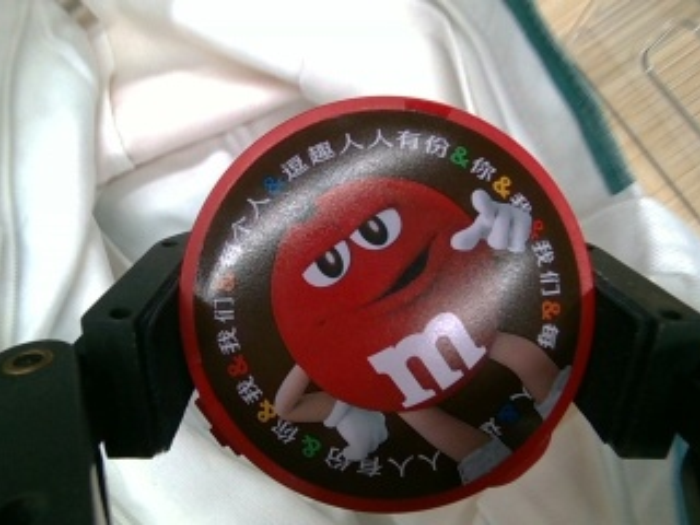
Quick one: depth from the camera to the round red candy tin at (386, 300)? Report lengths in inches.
2.9 in
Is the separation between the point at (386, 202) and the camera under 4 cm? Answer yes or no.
no
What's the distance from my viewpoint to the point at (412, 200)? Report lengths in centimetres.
7.5 cm
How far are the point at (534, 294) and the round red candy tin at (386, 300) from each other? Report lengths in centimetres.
2.4 cm
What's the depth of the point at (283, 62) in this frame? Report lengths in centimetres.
20.3 cm
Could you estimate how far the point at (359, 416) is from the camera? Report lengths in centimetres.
7.5 cm
